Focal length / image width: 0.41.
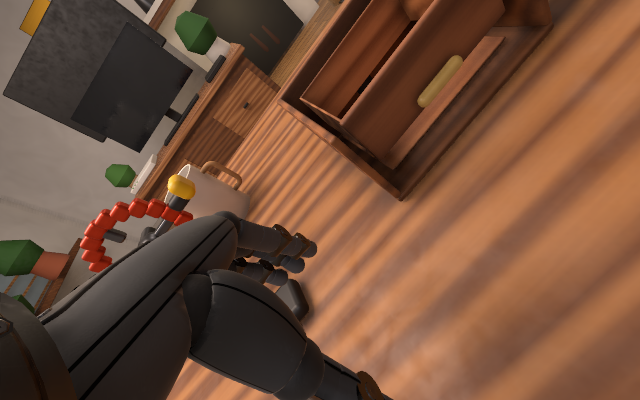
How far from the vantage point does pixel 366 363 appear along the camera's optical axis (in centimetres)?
24.9

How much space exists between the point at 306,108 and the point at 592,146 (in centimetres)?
29.8

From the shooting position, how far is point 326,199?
1.298ft

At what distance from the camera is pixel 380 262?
0.286 metres

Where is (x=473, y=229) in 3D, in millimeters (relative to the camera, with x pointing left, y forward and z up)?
(-130, 236, -25)

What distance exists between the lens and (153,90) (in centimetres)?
224.4

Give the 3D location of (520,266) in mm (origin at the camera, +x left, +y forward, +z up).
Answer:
(-145, 201, -48)

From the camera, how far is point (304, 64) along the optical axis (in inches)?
14.11

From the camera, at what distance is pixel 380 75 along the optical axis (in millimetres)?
244

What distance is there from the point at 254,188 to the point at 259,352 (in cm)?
52.9

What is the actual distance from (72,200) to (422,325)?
16.348 feet

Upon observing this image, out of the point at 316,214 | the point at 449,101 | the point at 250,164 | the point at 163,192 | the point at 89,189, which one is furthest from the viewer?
the point at 89,189

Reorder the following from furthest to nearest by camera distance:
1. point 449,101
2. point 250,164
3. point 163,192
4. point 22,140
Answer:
point 22,140, point 163,192, point 250,164, point 449,101

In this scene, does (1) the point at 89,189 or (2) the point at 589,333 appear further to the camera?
(1) the point at 89,189

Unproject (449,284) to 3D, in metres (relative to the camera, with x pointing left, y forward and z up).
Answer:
(-0.107, 0.230, -0.070)

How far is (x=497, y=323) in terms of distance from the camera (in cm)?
19.6

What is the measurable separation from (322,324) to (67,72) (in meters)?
2.705

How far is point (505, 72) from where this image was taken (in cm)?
27.2

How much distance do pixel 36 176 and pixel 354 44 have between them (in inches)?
189.89

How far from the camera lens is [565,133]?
21.9cm

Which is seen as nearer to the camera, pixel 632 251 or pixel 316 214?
pixel 632 251

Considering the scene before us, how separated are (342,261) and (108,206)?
15.776 ft

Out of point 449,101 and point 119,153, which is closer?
point 449,101
